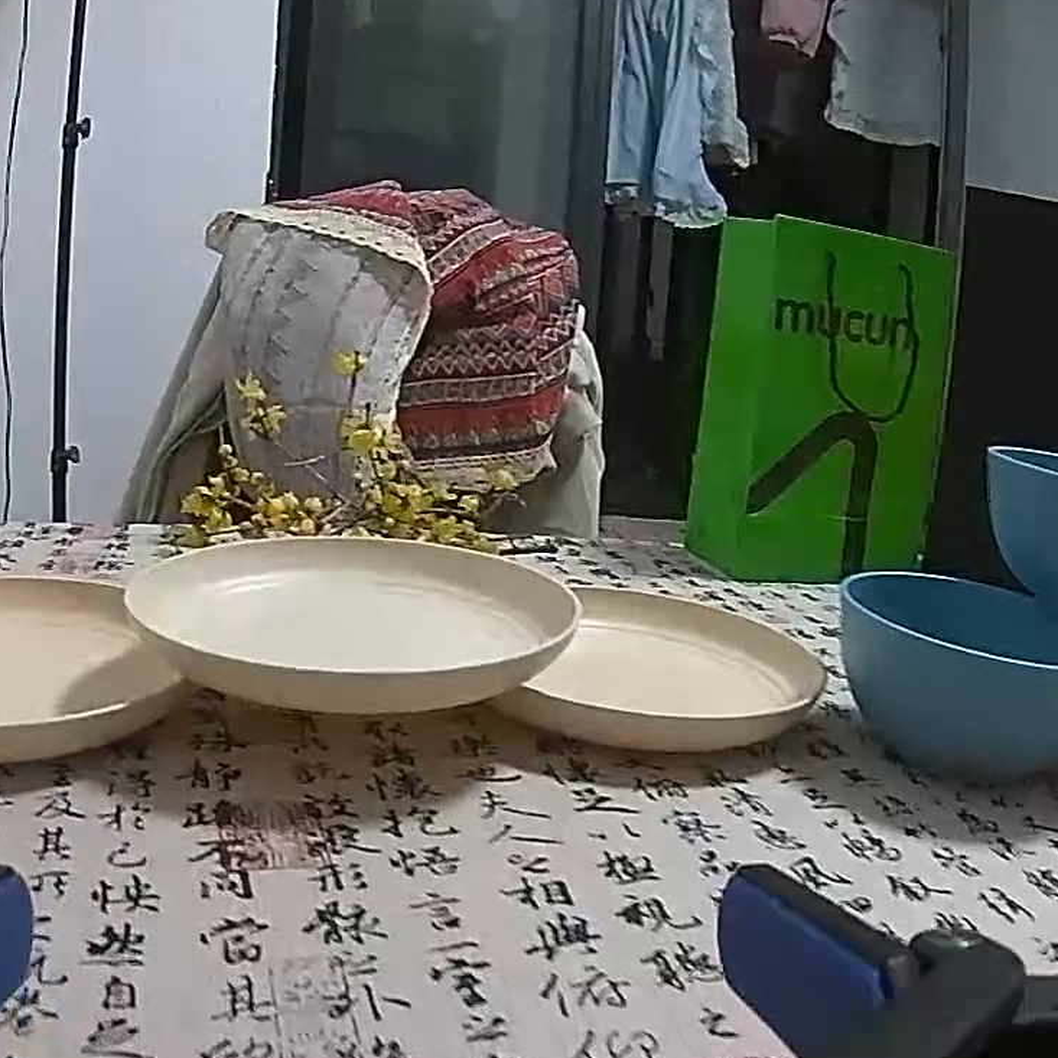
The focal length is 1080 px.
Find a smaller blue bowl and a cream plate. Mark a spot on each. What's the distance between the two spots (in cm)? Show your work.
Smaller blue bowl: pixel (969, 680), depth ≈ 40.6 cm
Cream plate: pixel (328, 621), depth ≈ 51.4 cm
Gap across the image ≈ 27.4 cm
Depth gap = 51.4 - 40.6 = 10.8 cm
Distance = √(gap across the image² + depth gap²) = √(27.4² + 10.8²) = 29.5 cm
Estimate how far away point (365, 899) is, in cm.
34.5
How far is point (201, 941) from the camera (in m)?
0.314
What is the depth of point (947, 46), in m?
2.183
